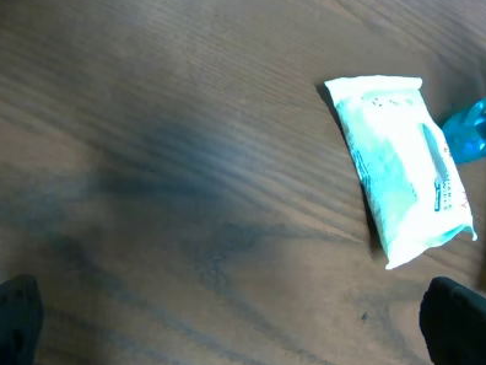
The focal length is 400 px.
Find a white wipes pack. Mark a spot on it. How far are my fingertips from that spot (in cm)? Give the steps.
Where the fingertips would meet: pixel (224, 299), depth ≈ 9.5 cm
White wipes pack: pixel (399, 149), depth ≈ 23.9 cm
Ahead = object depth - fingertip depth = 23.9 - 9.5 = 14.4 cm
Right of the fingertips ≈ 10.4 cm
Down from the fingertips ≈ -3.9 cm
Total distance = √(ahead² + right² + down²) = √(14.4² + 10.4² + (-3.9)²) = 18.2 cm
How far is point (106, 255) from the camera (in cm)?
18.7
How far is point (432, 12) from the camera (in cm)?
35.9
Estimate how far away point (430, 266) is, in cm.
26.0
